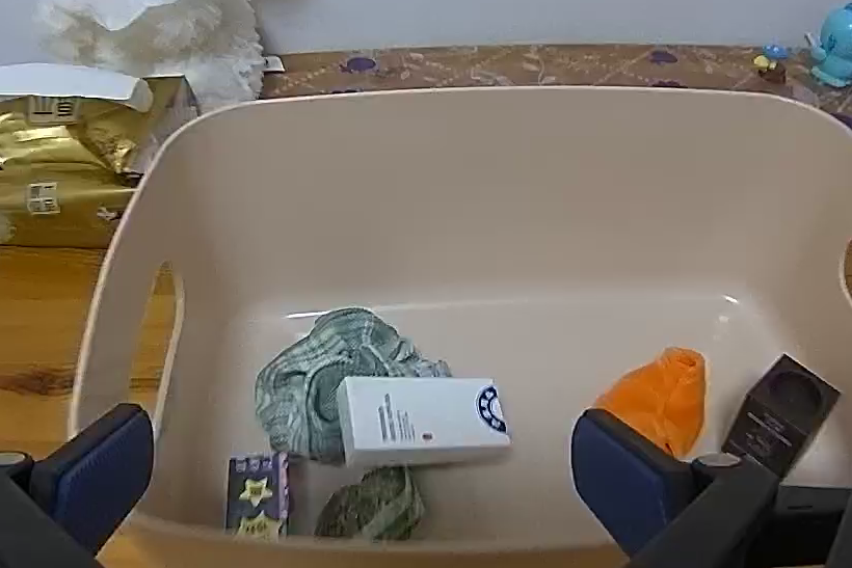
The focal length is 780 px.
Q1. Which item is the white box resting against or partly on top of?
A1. The white box is partly on the grey-green striped cloth.

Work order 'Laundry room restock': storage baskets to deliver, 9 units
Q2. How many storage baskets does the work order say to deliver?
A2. The work order says to deliver 9 units.

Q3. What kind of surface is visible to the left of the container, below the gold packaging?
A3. A wooden surface

Q4. What is the distance between the camera and the gold foil box near x=41, y=168?
A4. 405 millimetres.

Q5. Before I pick it up, is the white box near x=426, y=423 wider than 70 millimetres? Reply YES or NO.
A5. NO.

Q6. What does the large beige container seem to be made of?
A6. Smooth plastic

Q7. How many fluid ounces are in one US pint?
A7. 16 fluid ounces

